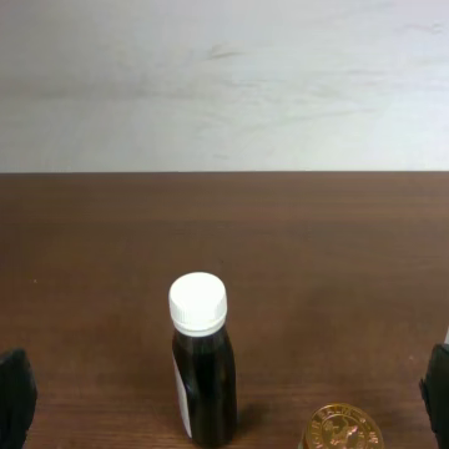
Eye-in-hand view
Question: State the lateral offset of the gold-lidded small jar with respect to the gripper tips. In inches, please.
Answer: 2.2 inches to the right to line up with the gold-lidded small jar.

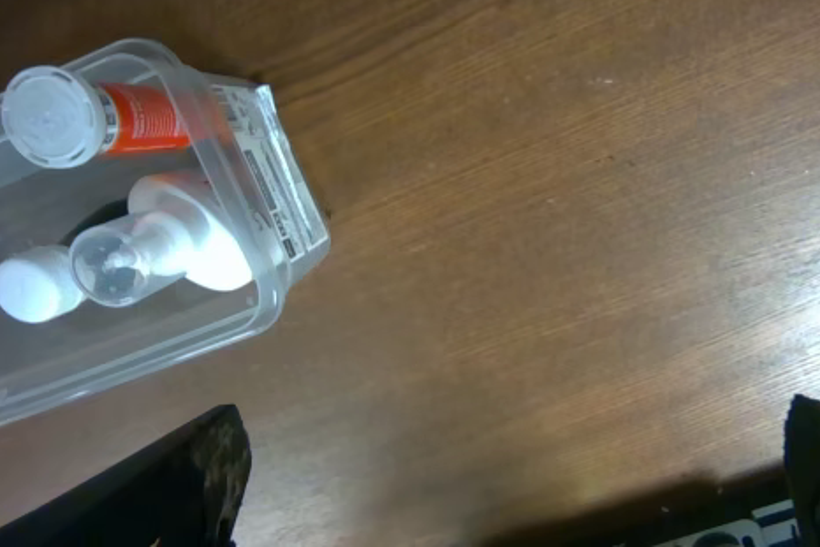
Question: State the lateral offset of the white bottle seen at (169, 241) with respect to the gripper tips. In inches, please.
Answer: 5.0 inches to the left to line up with the white bottle seen at (169, 241).

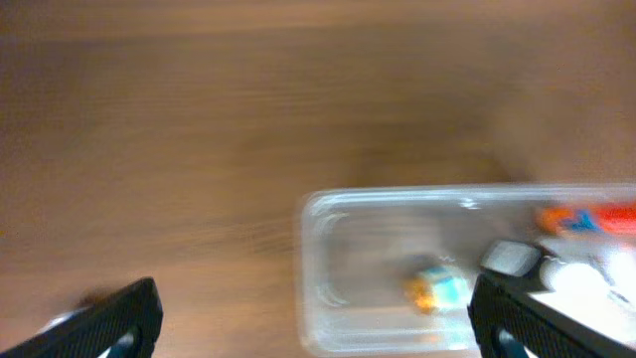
Question: State the lateral offset of the container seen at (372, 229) with respect to the gripper tips. In inches, please.
Answer: 2.4 inches to the right to line up with the container.

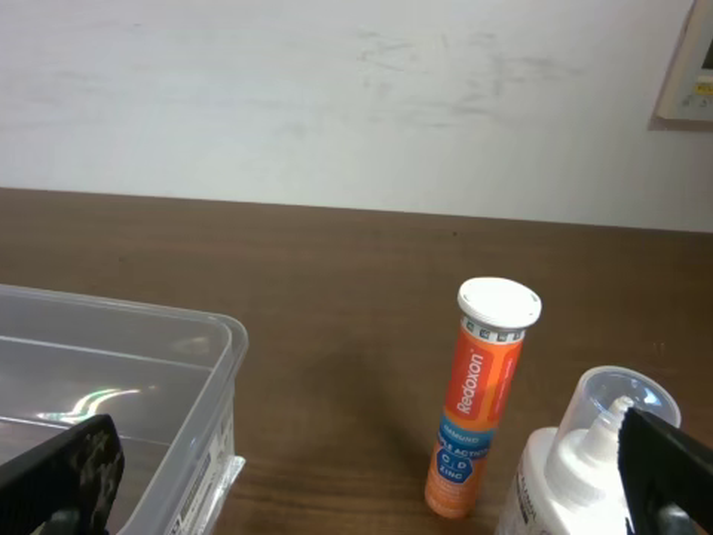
Question: State the lateral offset of the orange Redoxon tube with respect to the gripper tips. In inches, please.
Answer: 2.3 inches to the right to line up with the orange Redoxon tube.

